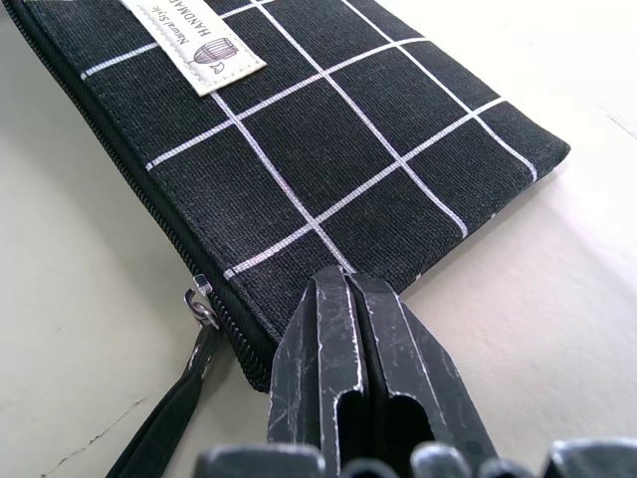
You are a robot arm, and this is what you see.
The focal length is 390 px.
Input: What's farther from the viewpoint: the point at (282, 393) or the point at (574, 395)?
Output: The point at (574, 395)
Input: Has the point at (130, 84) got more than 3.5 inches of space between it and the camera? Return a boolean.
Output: True
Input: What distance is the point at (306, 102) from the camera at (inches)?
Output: Approx. 5.0 inches
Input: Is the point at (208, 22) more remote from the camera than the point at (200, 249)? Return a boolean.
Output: True
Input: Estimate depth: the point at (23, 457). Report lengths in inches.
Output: Approx. 3.8 inches
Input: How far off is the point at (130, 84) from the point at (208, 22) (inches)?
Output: Approx. 1.5 inches
